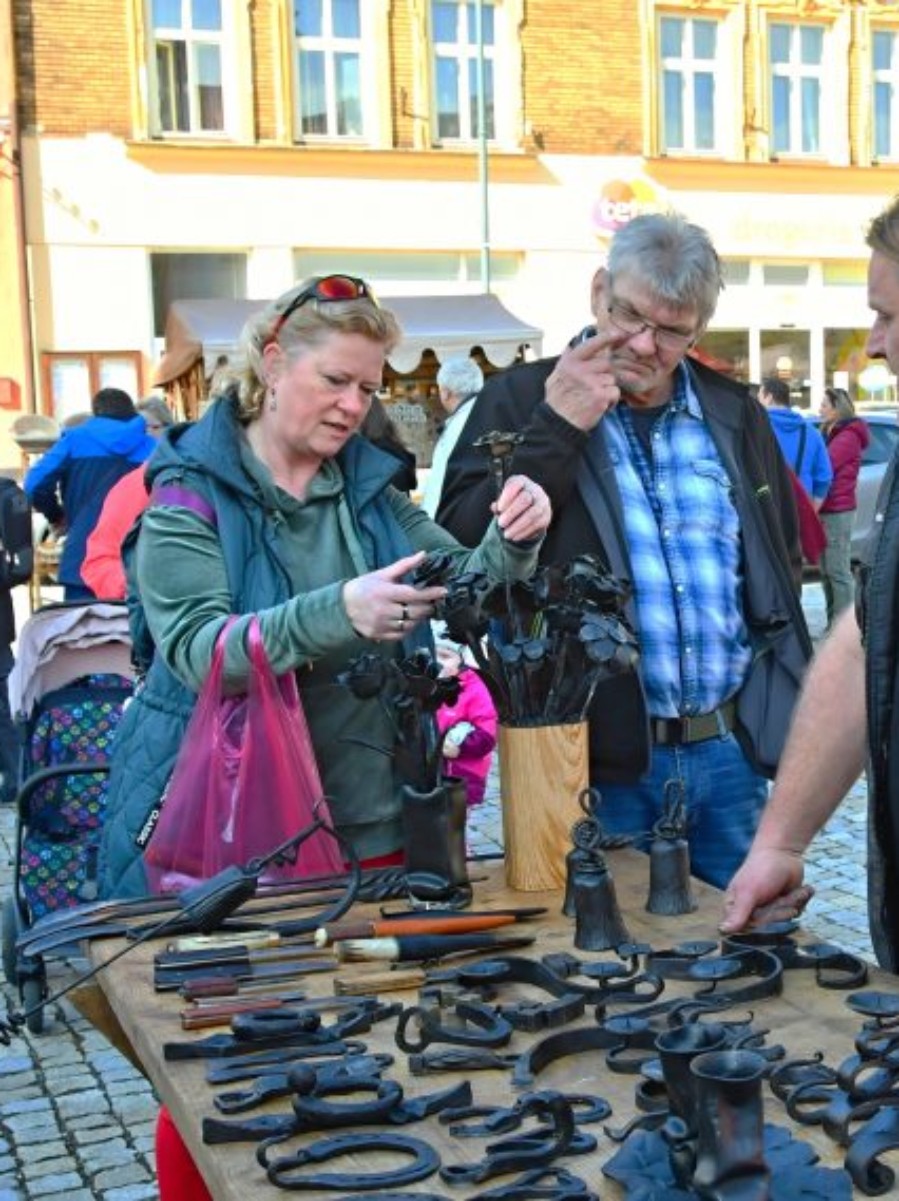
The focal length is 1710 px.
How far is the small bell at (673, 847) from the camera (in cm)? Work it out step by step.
Endpoints: (668, 780), (679, 916)
Actual size ≈ 19.3 cm
Size in the image = √((679 - 668)² + (916 - 780)²) = 136 px
Distance = focal length · actual size / size in the image = 1710 · 19.3 / 136 = 242.7 cm
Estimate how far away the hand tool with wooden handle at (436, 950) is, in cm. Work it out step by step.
Endpoints: (336, 951), (529, 945)
Actual size ≈ 24.9 cm
Size in the image = √((529 - 336)² + (951 - 945)²) = 193 px
Distance = focal length · actual size / size in the image = 1710 · 24.9 / 193 = 220.6 cm
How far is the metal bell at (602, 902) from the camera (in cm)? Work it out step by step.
Endpoints: (590, 854), (603, 952)
Actual size ≈ 12.9 cm
Size in the image = √((603 - 590)² + (952 - 854)²) = 99 px
Distance = focal length · actual size / size in the image = 1710 · 12.9 / 99 = 222.8 cm
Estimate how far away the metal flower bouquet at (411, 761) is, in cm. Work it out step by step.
Endpoints: (399, 654), (418, 899)
Actual size ≈ 36.5 cm
Size in the image = √((418 - 399)² + (899 - 654)²) = 246 px
Distance = focal length · actual size / size in the image = 1710 · 36.5 / 246 = 253.7 cm
